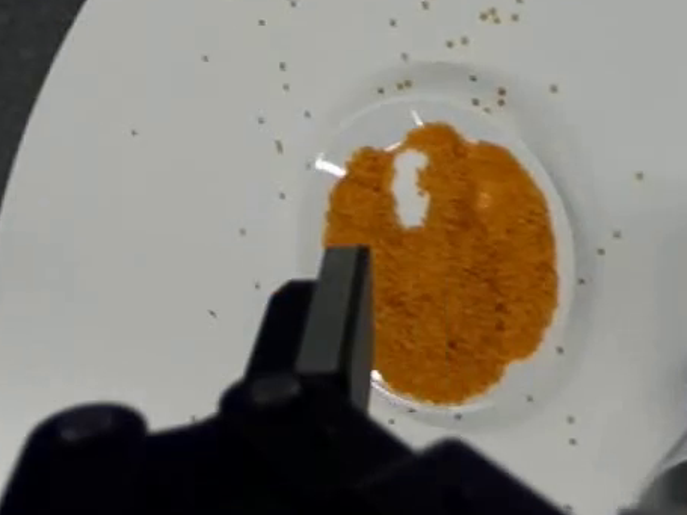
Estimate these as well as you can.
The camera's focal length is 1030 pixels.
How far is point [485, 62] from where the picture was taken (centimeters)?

Roughly 58.3 centimeters from the viewpoint.

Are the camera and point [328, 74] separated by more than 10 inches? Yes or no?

yes

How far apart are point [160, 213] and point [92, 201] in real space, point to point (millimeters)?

About 67 millimeters.

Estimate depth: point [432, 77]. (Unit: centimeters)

The camera is 60.4 centimeters from point [432, 77].

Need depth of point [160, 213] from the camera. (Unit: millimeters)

I'd say 748 millimeters.

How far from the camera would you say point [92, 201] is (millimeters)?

784 millimeters, roughly.

